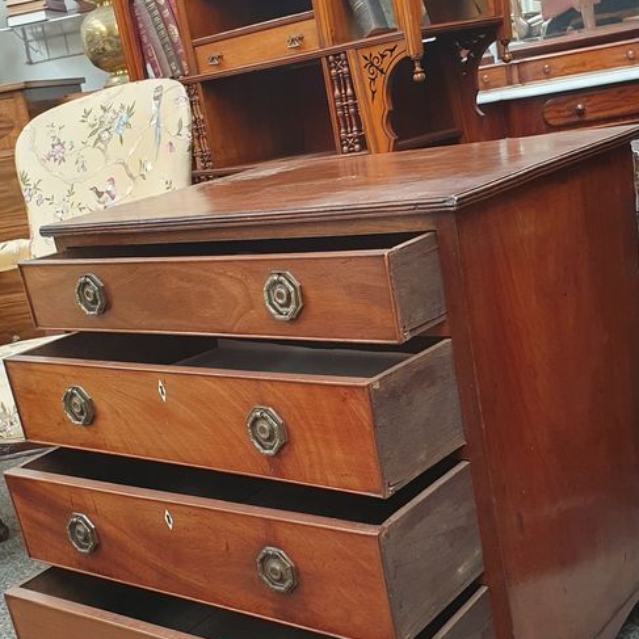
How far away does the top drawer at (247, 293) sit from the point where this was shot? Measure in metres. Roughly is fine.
2.2
